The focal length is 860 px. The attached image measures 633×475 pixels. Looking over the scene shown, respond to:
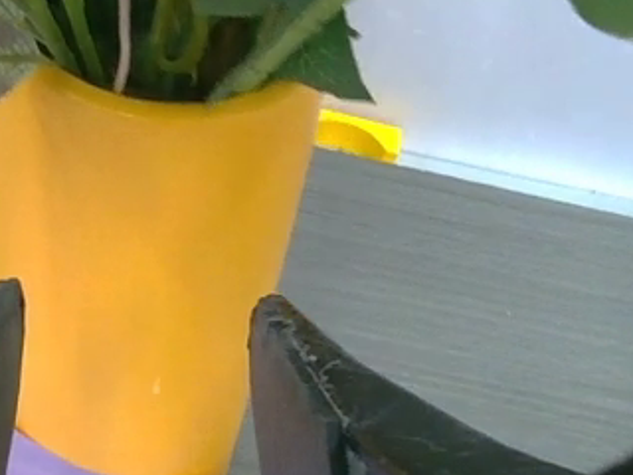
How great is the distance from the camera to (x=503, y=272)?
1.829 ft

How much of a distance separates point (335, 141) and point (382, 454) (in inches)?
20.62

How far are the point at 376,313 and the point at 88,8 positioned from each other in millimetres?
354

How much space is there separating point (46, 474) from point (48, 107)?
16.6 centimetres

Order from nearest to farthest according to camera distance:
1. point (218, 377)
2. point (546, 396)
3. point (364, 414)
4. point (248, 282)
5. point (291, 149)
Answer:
1. point (364, 414)
2. point (291, 149)
3. point (248, 282)
4. point (218, 377)
5. point (546, 396)

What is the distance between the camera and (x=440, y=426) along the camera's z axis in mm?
93

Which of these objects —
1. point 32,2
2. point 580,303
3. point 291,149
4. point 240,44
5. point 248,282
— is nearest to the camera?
point 32,2

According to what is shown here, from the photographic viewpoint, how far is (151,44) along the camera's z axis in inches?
7.37

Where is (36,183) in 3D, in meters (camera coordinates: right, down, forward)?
(-0.071, -0.014, 0.209)

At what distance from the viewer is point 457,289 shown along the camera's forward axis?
21.25 inches

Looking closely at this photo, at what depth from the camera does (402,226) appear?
1.844 feet

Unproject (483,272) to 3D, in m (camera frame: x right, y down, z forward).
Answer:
(0.099, 0.021, 0.553)

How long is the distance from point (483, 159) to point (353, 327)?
186 mm

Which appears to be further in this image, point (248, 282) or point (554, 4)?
point (554, 4)

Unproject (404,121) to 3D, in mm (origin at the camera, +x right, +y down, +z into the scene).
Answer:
(57, -80, 607)

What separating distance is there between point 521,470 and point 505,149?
0.557m

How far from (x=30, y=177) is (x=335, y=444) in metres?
0.148

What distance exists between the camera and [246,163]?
0.678ft

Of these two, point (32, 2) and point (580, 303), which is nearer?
point (32, 2)

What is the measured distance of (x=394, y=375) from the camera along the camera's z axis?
1.603ft

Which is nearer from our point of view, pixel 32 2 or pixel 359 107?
pixel 32 2

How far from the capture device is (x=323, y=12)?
0.168 meters

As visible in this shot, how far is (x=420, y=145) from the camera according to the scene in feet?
2.021
